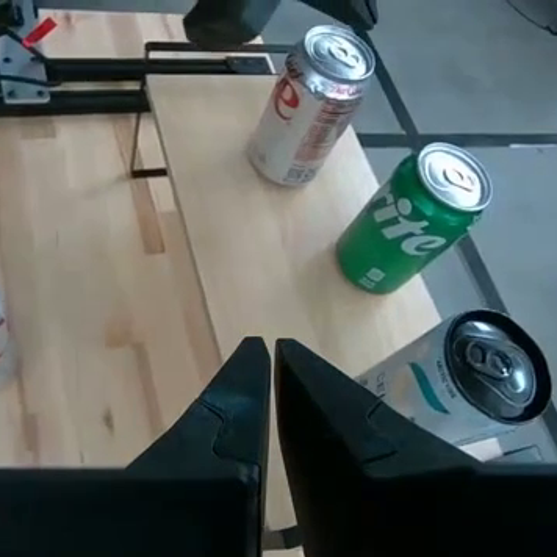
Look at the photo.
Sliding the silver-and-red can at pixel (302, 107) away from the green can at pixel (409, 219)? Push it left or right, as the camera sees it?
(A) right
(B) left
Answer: B
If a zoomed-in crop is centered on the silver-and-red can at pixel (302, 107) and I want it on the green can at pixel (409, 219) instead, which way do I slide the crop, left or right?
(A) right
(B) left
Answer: A
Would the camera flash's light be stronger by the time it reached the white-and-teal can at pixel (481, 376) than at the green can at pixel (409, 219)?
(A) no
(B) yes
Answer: B
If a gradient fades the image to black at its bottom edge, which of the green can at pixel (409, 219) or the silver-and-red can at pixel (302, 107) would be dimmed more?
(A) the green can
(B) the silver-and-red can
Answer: A
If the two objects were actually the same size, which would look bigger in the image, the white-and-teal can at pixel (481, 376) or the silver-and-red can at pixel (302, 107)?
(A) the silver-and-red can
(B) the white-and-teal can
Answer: B
